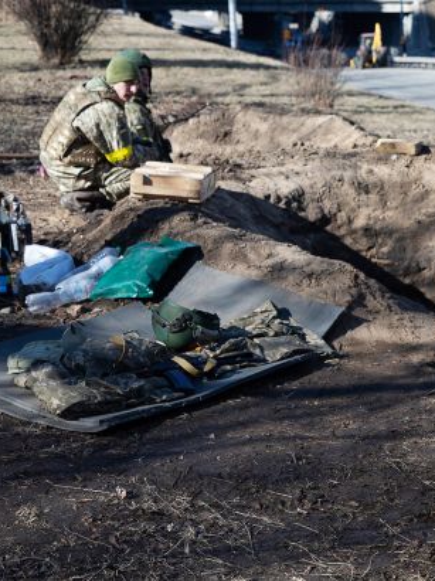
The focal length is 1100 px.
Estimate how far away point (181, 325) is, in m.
6.176
